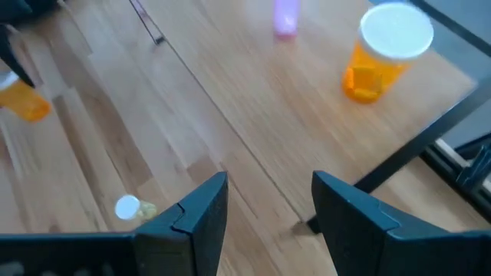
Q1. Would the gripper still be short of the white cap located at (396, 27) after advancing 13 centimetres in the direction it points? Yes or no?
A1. No.

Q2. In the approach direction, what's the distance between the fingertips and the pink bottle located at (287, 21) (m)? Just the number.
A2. 0.160

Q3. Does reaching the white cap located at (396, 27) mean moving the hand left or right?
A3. right

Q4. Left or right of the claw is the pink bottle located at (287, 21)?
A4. right

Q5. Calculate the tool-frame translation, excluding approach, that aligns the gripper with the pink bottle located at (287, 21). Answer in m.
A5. right by 0.023, up by 0.077

